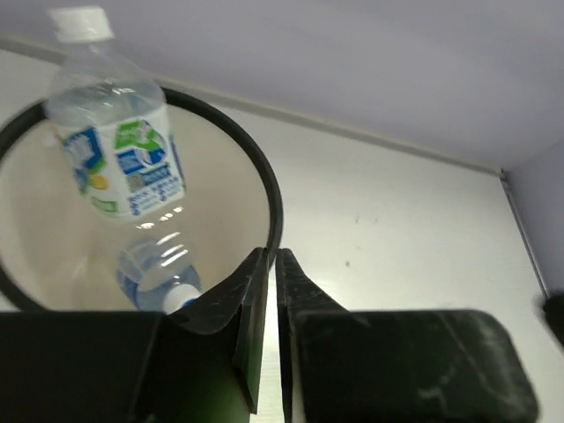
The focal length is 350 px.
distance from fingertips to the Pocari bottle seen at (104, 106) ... 14.6 centimeters
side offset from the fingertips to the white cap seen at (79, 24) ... 11.1 centimeters left
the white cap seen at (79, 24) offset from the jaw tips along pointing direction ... 12.7 centimeters
